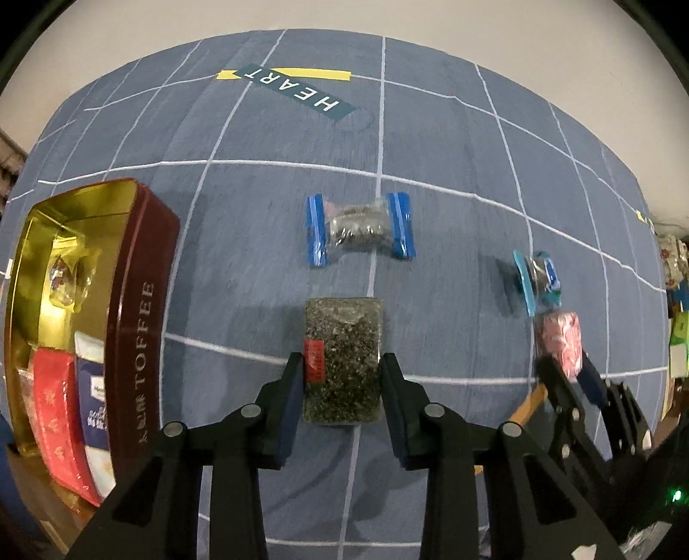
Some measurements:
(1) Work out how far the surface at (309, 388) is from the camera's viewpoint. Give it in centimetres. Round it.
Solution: 11 cm.
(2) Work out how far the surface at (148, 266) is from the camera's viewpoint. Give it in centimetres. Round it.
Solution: 12 cm.
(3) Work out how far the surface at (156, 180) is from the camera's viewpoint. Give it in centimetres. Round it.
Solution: 16 cm.
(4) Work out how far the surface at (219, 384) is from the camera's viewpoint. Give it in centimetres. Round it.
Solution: 13 cm.
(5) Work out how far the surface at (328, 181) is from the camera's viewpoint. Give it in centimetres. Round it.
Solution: 16 cm.
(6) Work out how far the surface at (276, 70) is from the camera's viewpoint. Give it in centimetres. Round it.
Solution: 19 cm.
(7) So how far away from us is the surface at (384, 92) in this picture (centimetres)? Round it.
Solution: 19 cm.
